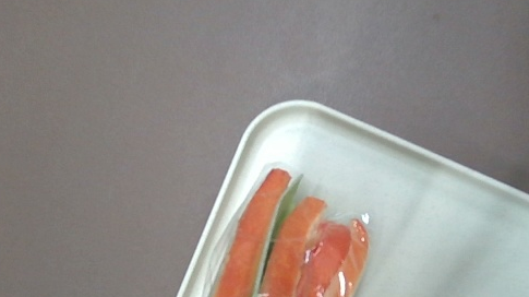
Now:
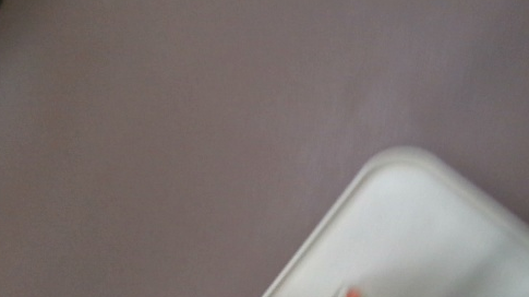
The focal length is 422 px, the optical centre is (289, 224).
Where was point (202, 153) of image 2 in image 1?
[62, 173]
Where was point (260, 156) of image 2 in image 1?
[128, 161]
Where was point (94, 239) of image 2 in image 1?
out of view
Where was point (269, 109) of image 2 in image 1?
[125, 104]
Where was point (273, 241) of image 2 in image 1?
[168, 255]
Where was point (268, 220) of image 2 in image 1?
[157, 231]
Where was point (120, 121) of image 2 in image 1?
out of view
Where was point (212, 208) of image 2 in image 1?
[89, 234]
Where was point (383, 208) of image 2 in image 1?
hidden
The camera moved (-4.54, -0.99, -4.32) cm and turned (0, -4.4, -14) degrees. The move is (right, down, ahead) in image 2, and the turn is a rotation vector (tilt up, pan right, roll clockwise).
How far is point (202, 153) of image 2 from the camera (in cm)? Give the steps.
Same point in image 1: (62, 173)
Lens distortion: small
With the camera's turn undone = (62, 173) rotated by (0, 4.4, 14) degrees = (120, 127)
Parallax in x = 120 − 202 = -82 px
Pixels from centre = 120 − 289 = -169 px
Depth = (focal length × move right − pixels from centre × move ahead) / parallax = (422 × (-4.54) − (-169) × (-4.32)) / (-82) = (-1915.88 − 730.08) / (-82) = -2645.96 / (-82) = 32.3 cm
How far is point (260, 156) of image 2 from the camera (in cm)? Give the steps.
Same point in image 1: (128, 161)
Lens distortion: small
With the camera's turn undone = (128, 161) rotated by (0, 4.4, 14) degrees = (183, 130)
Parallax in x = 183 − 260 = -77 px
Pixels from centre = 183 − 289 = -106 px
Depth = (focal length × move right − pixels from centre × move ahead) / parallax = (422 × (-4.54) − (-106) × (-4.32)) / (-77) = (-1915.88 − 457.92) / (-77) = -2373.8 / (-77) = 30.8 cm
